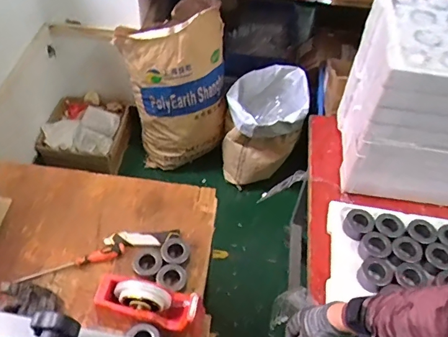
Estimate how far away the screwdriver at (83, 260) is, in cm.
91.6
